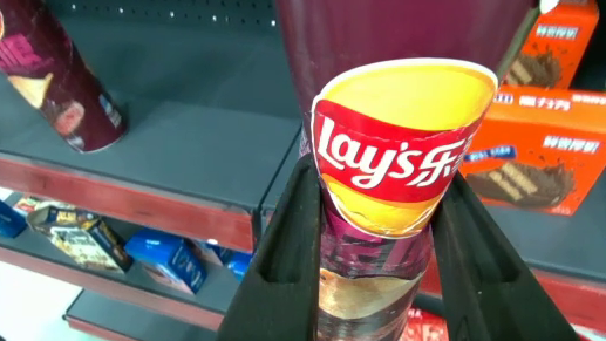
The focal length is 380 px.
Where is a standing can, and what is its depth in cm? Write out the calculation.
Pixel: (52, 61)
Endpoints: (10, 80), (69, 37)
Span in pixels = √((69 - 10)² + (80 - 37)²) = 73 px
Physical span ≈ 6.3 cm
Distance = focal length · physical span / span in pixels = 380 · 6.3 / 73 = 32.8 cm
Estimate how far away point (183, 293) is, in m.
0.730
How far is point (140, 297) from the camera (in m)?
0.761
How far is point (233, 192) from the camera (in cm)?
38.4
